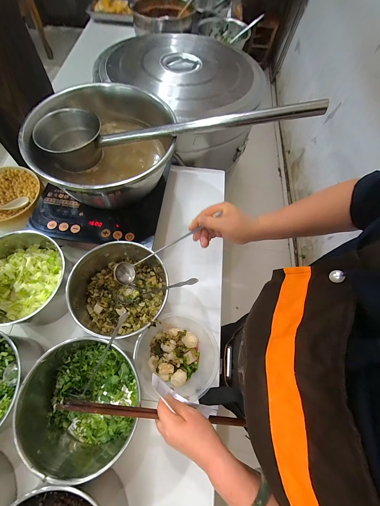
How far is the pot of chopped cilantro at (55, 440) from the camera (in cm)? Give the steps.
Edges: (74, 338), (74, 486)
True size ≈ 29.2 cm
Apparent size = 486 - 338 = 148 px
Focal length ≈ 200 px
Distance = focal length × true size / apparent size = 200 × 29.2 / 148 = 39.5 cm
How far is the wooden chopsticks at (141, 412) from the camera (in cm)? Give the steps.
Edges: (60, 404), (245, 424)
True size ≈ 33.4 cm
Apparent size = √((245 - 60)² + (424 - 404)²) = 186 px
Distance = focal length × true size / apparent size = 200 × 33.4 / 186 = 35.9 cm
